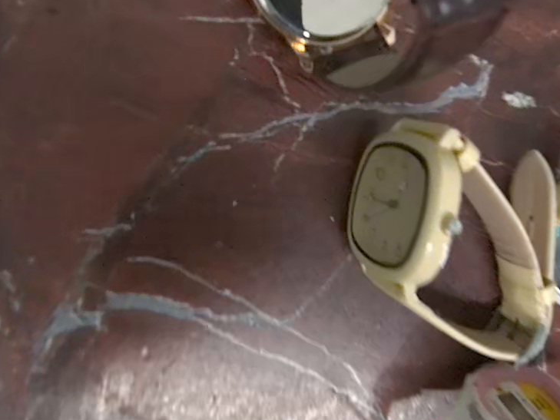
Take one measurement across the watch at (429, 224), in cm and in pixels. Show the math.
Real size: about 7.4 cm
Endpoints: (375, 138), (514, 360)
Size in the image = sqrt((514 - 375)^2 + (360 - 138)^2) = 262 px
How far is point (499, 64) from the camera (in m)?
0.152
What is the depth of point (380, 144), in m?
0.134
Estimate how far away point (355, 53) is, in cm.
12.7
